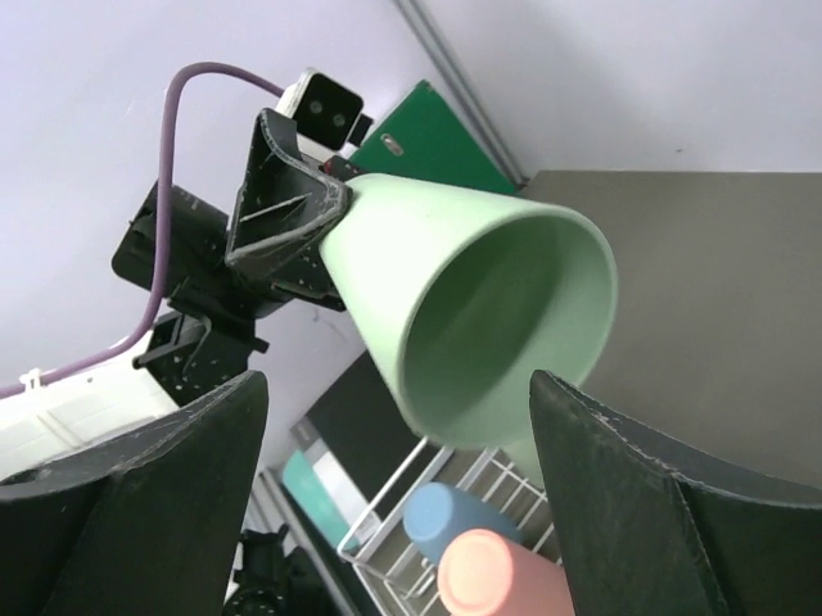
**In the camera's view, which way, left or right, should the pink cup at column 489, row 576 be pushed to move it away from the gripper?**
Right.

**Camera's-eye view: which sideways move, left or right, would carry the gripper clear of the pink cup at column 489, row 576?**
Left.

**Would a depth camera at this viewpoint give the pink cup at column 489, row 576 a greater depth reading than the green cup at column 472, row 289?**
Yes.

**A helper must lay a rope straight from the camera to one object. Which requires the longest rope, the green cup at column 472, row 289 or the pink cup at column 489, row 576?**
The pink cup.

